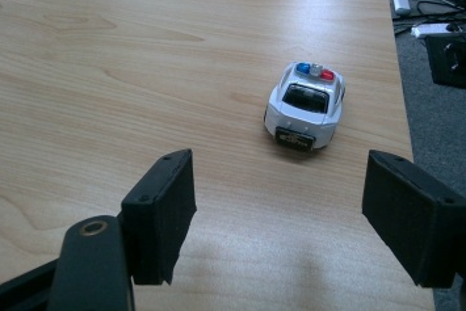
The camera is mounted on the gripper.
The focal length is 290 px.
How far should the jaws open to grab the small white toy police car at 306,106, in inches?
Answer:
1.5 in
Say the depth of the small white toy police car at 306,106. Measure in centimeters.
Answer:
15.1 cm
